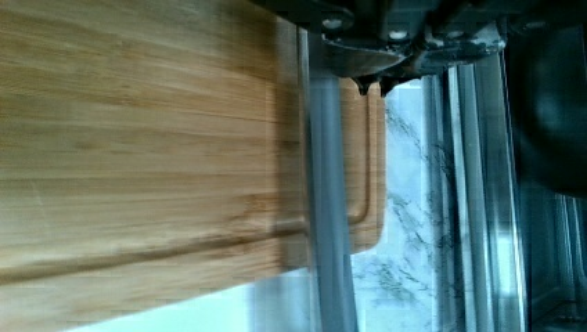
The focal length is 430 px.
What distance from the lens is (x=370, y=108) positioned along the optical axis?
0.752 feet

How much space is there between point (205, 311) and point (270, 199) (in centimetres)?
5.0

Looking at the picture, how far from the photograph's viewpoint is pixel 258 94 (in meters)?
0.171

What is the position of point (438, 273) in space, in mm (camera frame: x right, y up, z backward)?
(100, -81, -309)

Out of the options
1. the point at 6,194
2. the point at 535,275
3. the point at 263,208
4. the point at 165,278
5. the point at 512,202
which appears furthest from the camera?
the point at 535,275

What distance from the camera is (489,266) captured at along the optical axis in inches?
11.72

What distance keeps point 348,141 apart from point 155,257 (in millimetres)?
112

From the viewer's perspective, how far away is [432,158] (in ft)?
1.060

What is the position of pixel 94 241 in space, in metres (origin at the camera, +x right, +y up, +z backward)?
(-0.058, -0.022, -0.121)

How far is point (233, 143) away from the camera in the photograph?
159mm

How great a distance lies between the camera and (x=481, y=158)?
30.8cm

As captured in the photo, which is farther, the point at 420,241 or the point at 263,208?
the point at 420,241

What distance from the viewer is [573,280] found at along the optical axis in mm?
428

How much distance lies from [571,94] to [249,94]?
249 millimetres

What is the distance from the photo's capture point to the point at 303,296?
20.8 cm

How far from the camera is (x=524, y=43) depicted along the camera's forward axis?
1.080ft

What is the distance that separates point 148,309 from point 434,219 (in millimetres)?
234

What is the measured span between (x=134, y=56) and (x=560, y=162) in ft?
0.980

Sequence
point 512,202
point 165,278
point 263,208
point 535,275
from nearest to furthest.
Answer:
1. point 165,278
2. point 263,208
3. point 512,202
4. point 535,275

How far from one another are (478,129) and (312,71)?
191 millimetres

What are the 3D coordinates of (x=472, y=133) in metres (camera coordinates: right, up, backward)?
(0.127, 0.021, -0.314)

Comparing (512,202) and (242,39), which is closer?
(242,39)

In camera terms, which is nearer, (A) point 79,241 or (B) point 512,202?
(A) point 79,241
